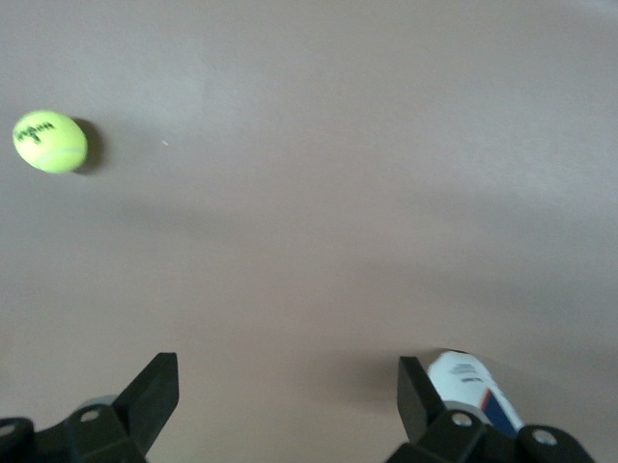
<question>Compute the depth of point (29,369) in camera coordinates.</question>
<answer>The camera is separated from point (29,369) by 21.3 in.</answer>
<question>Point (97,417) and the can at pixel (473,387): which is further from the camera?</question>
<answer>Seen from the camera, of point (97,417) and the can at pixel (473,387) the further one is the can at pixel (473,387).</answer>
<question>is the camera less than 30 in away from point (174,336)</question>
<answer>Yes</answer>
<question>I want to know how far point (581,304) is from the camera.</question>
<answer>From the lens, point (581,304) is about 18.2 in away.</answer>
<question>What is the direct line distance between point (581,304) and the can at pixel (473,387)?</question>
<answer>distance from point (581,304) to the can at pixel (473,387) is roughly 7.3 in</answer>
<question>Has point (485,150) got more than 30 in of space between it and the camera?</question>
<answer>No</answer>
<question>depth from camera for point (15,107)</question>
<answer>In camera coordinates, point (15,107) has a depth of 17.9 in.</answer>
